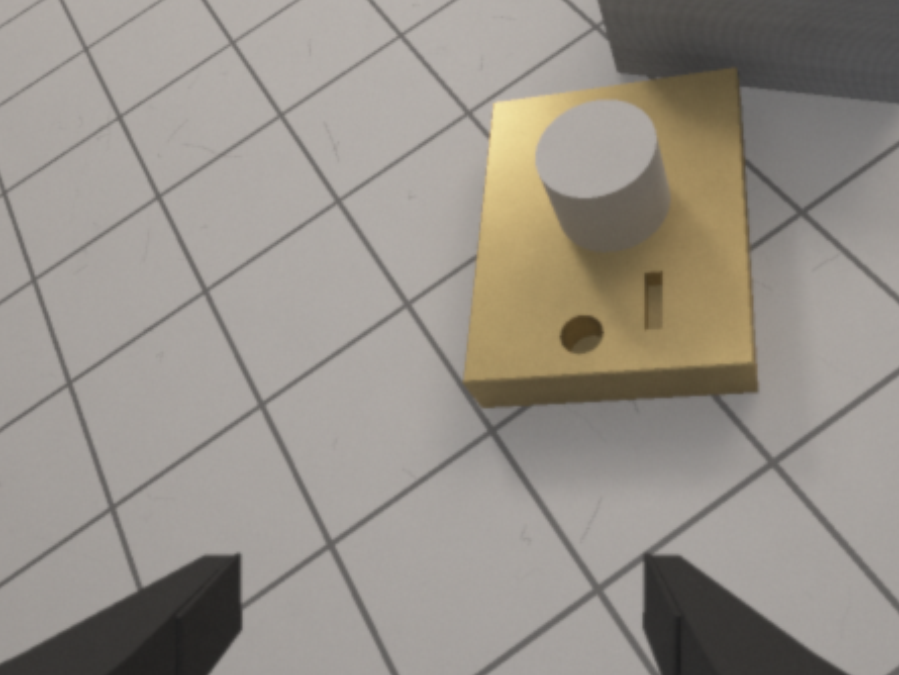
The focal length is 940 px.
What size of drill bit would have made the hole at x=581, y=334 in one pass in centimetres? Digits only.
1.2
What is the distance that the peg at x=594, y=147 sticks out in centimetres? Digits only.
2.6
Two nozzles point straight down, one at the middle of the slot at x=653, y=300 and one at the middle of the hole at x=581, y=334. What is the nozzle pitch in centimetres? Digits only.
2.2
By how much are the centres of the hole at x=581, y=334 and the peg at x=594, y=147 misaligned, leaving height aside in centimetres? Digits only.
4.4
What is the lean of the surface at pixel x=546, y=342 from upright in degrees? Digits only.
90
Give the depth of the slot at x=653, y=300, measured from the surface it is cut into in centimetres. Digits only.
0.7
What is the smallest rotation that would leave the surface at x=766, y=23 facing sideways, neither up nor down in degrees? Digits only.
0
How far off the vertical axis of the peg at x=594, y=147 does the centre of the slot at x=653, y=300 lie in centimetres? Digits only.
3.6
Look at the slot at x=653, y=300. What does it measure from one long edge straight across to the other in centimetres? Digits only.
0.5
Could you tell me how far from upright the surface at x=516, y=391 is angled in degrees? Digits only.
0
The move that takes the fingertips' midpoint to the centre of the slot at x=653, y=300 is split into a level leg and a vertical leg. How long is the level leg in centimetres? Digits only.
10.0
